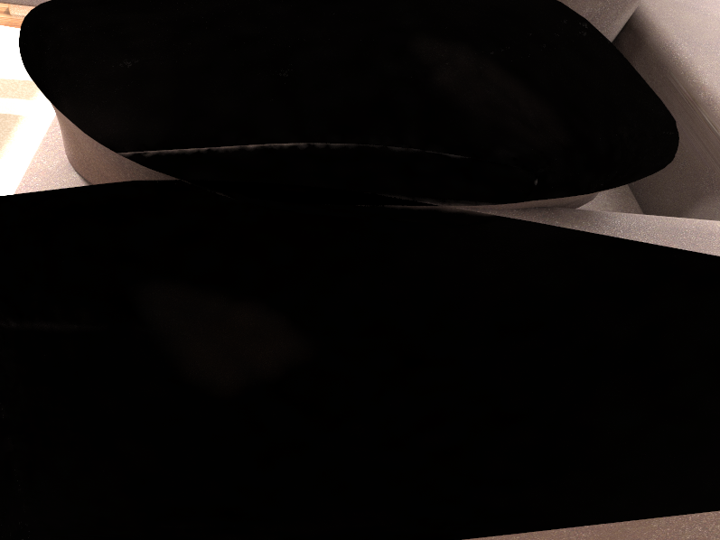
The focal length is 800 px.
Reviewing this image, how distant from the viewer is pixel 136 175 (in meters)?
0.93

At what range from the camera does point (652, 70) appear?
1351 mm

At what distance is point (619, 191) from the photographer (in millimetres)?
1331

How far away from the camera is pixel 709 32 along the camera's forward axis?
1409 millimetres

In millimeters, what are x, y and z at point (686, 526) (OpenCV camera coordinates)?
(358, 281, 870)

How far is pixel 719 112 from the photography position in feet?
3.80

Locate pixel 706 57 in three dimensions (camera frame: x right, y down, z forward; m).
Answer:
(0.58, -0.36, 1.31)

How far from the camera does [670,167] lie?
4.14 ft

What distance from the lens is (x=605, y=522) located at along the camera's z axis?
1.33 meters

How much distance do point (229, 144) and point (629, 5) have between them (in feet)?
2.26

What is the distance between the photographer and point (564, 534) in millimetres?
869

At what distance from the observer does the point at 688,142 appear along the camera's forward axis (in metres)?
1.21

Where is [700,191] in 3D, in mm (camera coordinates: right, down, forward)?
(505, -116, 1167)
